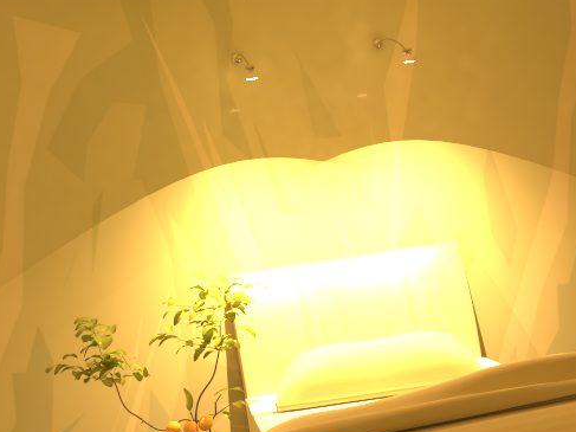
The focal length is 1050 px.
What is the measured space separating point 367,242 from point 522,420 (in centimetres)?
178

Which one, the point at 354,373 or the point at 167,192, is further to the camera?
the point at 167,192

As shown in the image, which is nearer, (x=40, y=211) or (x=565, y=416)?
(x=565, y=416)

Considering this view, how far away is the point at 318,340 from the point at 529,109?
1.43m

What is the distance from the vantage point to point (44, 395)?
14.6 feet

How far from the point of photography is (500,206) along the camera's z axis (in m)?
4.69

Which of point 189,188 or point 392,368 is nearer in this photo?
point 392,368

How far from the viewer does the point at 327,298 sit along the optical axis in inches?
175

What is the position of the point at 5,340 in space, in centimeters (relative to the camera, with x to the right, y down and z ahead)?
(-115, 51, 444)

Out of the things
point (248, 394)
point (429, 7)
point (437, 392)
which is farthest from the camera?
point (429, 7)

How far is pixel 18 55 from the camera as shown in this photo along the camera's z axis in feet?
14.7

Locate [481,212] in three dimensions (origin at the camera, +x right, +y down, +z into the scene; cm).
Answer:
(87, -2, 468)

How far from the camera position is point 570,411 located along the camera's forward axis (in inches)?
116

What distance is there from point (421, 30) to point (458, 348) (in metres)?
1.47

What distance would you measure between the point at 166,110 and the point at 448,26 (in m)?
1.29

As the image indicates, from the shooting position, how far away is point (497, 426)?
9.52 feet

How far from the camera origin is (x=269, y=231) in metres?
4.56

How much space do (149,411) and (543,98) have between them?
2225 mm

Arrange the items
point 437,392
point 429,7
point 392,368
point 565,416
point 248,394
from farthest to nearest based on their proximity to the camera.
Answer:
1. point 429,7
2. point 248,394
3. point 392,368
4. point 437,392
5. point 565,416

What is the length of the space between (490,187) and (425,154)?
335 mm

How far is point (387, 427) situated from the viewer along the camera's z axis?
3.00 meters

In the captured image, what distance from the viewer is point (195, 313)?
161 inches

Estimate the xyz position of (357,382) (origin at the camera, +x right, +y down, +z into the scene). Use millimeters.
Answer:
(258, 621, 3872)
